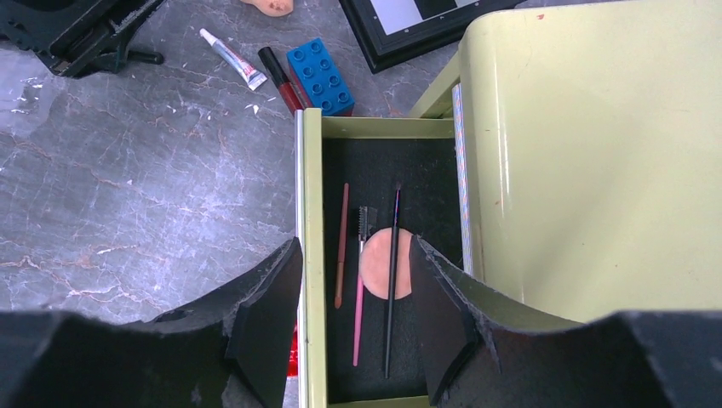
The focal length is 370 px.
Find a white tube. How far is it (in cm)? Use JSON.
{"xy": [232, 59], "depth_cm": 32.7}
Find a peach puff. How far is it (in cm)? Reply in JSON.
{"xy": [375, 268], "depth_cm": 30.4}
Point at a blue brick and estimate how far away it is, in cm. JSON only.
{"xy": [320, 76], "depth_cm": 30.8}
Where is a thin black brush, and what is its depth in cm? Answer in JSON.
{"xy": [392, 289], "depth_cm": 30.3}
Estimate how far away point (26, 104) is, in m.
0.32
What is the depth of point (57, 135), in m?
0.32
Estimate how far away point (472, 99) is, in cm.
18.3
